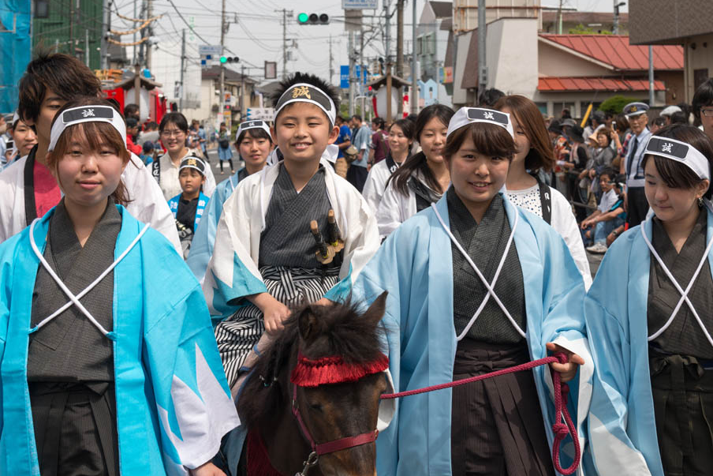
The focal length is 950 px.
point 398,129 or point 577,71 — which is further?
point 577,71

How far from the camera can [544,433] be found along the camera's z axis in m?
3.39

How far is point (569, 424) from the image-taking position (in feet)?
11.0

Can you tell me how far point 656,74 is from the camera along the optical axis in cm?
4288

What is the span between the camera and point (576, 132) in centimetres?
1980

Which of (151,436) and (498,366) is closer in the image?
(151,436)

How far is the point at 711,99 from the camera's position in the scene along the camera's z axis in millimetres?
5833

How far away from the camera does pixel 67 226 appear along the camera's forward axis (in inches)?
116

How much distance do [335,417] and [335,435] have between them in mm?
54

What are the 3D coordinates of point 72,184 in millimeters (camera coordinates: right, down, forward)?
(-861, -162, 2880)

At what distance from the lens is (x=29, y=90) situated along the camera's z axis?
151 inches

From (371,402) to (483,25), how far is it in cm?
2113

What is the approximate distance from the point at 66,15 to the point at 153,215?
6197 centimetres

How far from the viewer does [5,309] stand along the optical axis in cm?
277

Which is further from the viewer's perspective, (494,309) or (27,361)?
(494,309)

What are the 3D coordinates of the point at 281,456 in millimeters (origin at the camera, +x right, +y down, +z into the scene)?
(-263, 762, 3305)

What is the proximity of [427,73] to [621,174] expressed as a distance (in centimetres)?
5589

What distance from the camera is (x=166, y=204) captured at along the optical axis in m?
3.97

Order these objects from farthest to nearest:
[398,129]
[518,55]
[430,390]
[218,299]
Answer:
[518,55] → [398,129] → [218,299] → [430,390]

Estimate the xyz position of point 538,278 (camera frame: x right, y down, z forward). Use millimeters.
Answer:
(655, 145, 3438)

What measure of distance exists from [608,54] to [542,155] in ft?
133

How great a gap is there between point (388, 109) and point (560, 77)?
78.9ft

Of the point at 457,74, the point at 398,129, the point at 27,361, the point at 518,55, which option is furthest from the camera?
the point at 457,74
